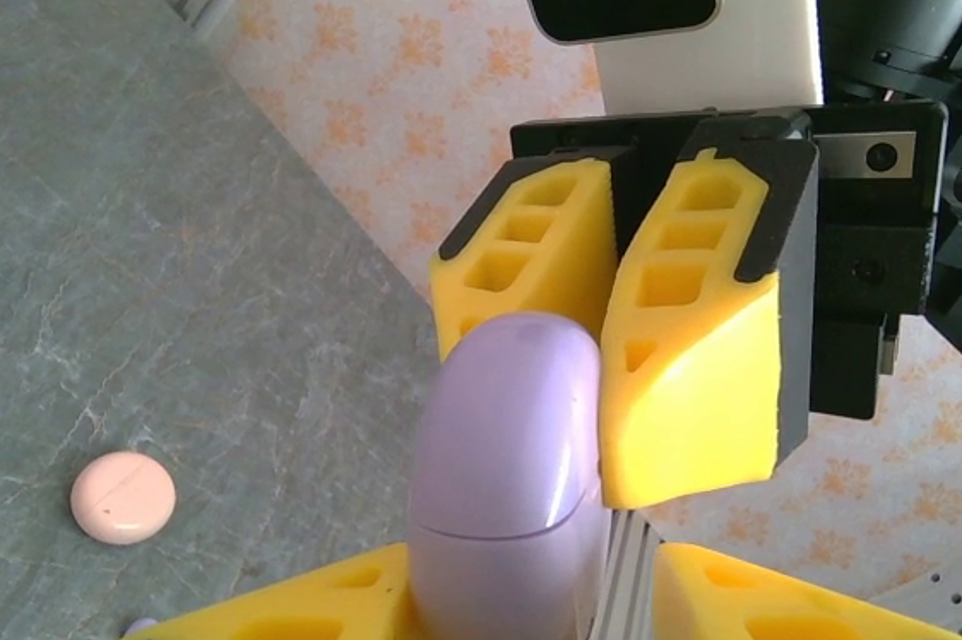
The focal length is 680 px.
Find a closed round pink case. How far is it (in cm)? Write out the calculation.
Location: (122, 498)
Edge pixels: (88, 464), (156, 531)
Size in pixels = √((156 - 88)² + (531 - 464)²) = 95 px
Actual size ≈ 4.9 cm
Depth = focal length × actual size / size in pixels = 680 × 4.9 / 95 = 35.1 cm
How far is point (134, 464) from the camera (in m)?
0.360
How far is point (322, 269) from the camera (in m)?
0.613
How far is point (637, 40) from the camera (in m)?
0.155
